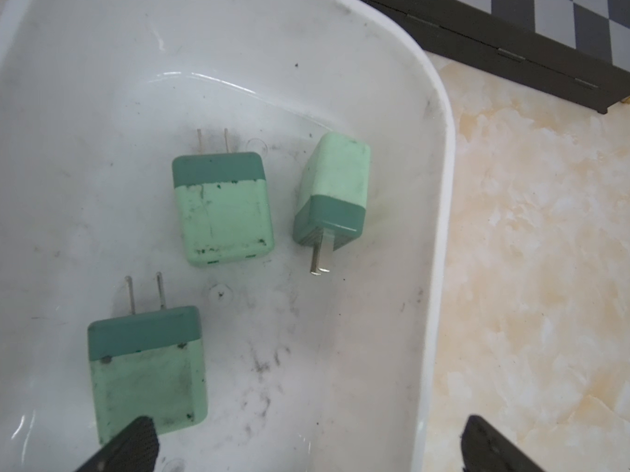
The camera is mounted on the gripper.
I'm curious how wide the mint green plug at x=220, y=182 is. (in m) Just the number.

0.038

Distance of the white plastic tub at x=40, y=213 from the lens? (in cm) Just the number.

12.3

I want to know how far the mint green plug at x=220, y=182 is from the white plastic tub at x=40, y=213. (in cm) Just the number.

7.0

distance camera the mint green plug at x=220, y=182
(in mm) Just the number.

140

